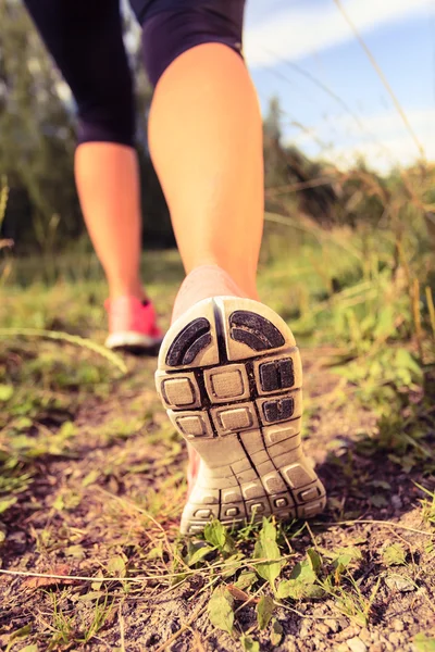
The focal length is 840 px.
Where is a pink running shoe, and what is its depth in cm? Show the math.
Pixel: (133, 325)
Opposite edges: (109, 299), (156, 352)
Apparent size = sqrt((156 - 109)**2 + (352 - 299)**2) = 71 px
True size ~ 10.7 cm
Depth = focal length * true size / apparent size = 840 * 10.7 / 71 = 126.6 cm
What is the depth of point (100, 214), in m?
1.193
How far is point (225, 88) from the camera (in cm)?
75.7
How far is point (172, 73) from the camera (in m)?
0.779
